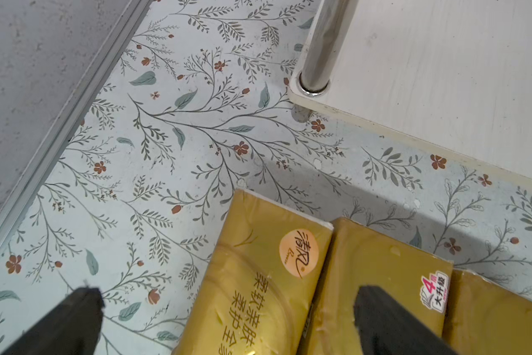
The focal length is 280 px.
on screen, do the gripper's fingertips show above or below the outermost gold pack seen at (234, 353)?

The gripper's fingertips appear above the outermost gold pack seen at (234, 353) in the frame.

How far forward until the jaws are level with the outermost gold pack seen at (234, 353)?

About 4.6 cm along the axis.

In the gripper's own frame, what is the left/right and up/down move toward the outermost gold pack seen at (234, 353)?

Move 0.1 cm left and 11.5 cm down.

